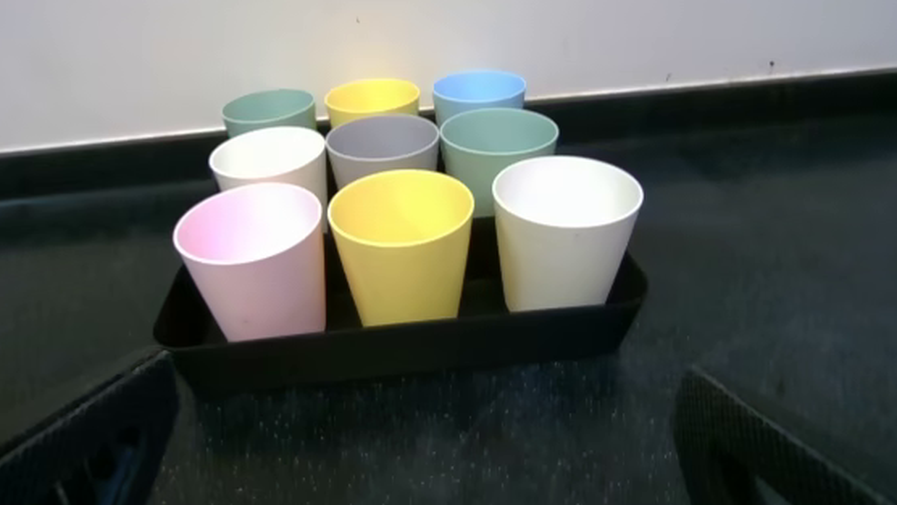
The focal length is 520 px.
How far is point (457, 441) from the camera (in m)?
0.251
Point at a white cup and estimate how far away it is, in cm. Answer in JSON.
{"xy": [568, 229], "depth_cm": 24.3}
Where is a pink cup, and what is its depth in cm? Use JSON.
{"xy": [255, 260], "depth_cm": 23.4}
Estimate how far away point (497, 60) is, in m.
0.471
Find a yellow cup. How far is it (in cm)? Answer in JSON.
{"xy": [404, 247], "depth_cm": 23.2}
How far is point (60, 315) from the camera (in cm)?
34.9
